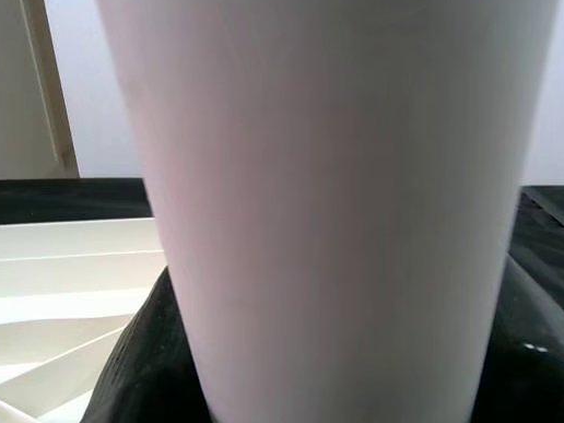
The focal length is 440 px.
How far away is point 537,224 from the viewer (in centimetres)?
51.3

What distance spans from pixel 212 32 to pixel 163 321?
0.137 ft

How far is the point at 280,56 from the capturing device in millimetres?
41

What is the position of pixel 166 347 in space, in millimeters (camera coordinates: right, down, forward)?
(-16, 18, 61)

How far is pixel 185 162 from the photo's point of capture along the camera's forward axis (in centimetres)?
5.0

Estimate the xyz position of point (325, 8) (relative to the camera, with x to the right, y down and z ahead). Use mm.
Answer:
(4, -18, 38)

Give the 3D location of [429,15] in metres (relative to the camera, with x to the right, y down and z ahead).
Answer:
(0.013, -0.018, 0.039)

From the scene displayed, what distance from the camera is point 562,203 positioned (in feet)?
1.638

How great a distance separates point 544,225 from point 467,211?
0.541 meters

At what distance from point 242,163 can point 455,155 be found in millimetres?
23

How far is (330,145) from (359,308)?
0.069 ft

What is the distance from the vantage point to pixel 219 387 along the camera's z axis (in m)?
0.059

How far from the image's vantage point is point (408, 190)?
47 mm

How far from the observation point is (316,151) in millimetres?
45

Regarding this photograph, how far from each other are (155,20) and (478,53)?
0.105 feet

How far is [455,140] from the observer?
0.150 feet

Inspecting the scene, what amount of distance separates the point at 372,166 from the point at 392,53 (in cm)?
1.1

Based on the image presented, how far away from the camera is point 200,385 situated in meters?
0.062
